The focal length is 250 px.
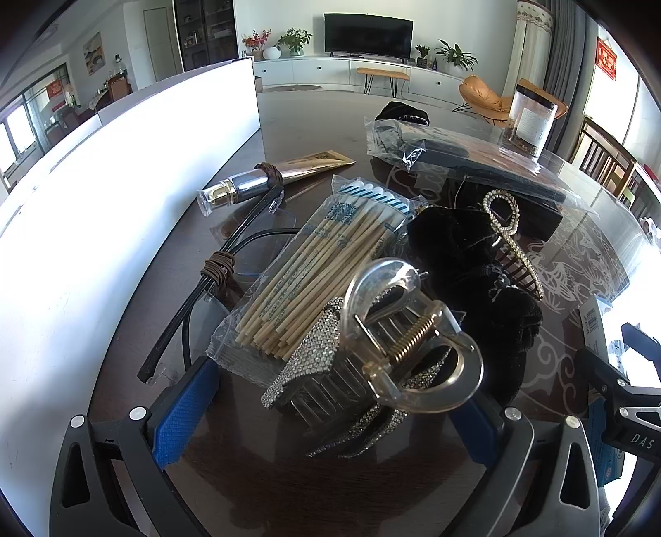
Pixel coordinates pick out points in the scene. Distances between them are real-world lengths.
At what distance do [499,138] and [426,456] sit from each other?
1.559ft

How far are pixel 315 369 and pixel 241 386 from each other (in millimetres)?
50

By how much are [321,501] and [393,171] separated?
0.804 ft

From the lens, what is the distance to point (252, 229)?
0.17 m

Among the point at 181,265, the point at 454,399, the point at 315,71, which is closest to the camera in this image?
the point at 454,399

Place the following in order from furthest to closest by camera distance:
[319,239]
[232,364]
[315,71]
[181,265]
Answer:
[315,71], [181,265], [319,239], [232,364]

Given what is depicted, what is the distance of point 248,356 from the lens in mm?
108

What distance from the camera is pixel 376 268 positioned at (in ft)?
0.26

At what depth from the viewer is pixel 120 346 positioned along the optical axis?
0.386 feet

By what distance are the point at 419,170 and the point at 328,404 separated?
0.15m

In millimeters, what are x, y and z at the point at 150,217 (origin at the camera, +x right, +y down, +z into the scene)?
(-121, -48, 143)

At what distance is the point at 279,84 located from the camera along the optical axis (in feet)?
6.84

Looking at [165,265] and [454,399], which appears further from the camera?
[165,265]

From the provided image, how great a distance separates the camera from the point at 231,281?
0.469 ft

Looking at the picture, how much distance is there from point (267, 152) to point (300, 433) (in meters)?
0.25

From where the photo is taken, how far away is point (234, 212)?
178 mm

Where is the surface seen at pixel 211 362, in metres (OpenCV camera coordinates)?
(-0.051, 0.034, 0.103)

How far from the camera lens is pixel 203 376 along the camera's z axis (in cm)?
9.4

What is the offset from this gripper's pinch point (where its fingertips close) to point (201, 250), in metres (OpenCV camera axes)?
(-0.083, -0.059, 0.027)

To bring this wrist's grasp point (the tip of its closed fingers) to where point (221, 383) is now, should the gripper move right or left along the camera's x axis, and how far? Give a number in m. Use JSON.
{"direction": "left", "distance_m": 0.050}

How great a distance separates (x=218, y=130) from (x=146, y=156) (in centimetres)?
9.7

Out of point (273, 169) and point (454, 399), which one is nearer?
point (454, 399)

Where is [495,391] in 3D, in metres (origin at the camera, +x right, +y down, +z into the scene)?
(0.071, 0.043, 0.081)

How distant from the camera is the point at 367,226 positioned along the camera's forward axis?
0.429 ft

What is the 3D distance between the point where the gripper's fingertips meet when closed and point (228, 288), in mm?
65

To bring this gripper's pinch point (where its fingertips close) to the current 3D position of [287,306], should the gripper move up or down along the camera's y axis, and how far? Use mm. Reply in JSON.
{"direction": "up", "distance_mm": 26}

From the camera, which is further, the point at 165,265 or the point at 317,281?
the point at 165,265
